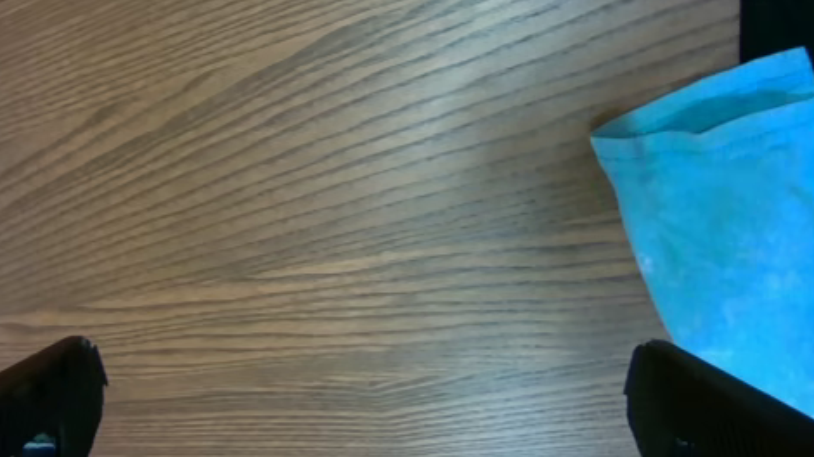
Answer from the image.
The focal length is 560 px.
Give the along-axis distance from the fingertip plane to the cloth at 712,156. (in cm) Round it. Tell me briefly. The approach-axis offset between the TCP and the cloth at 712,156 is 14 cm.
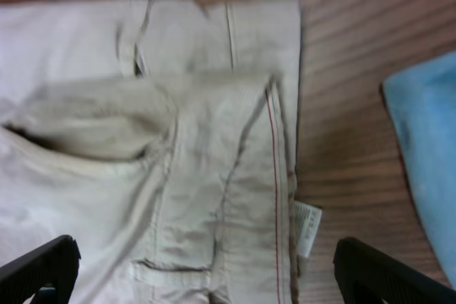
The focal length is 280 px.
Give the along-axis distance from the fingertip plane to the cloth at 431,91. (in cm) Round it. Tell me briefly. The approach-axis offset between the TCP and the cloth at 431,91 is 8 cm.
